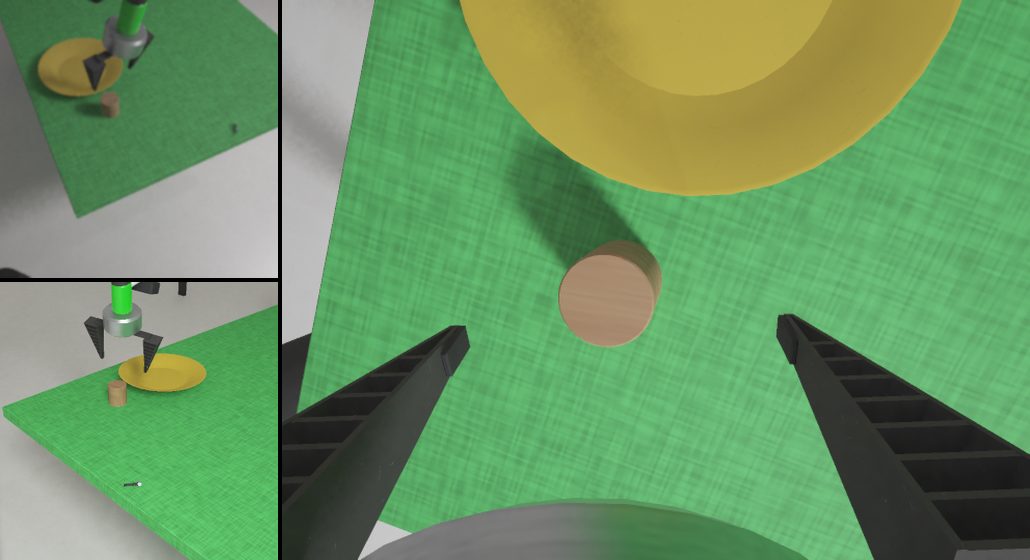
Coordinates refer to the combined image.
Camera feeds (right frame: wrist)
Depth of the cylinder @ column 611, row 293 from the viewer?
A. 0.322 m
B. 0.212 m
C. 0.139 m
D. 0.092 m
B
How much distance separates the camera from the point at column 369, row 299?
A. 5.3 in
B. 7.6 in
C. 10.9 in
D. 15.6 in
C
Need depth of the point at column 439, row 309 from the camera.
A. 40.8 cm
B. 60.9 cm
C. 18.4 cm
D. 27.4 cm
D
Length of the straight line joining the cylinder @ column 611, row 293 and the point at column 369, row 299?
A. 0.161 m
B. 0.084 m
A
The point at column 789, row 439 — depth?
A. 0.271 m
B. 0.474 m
A
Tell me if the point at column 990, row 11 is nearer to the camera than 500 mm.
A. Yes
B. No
A
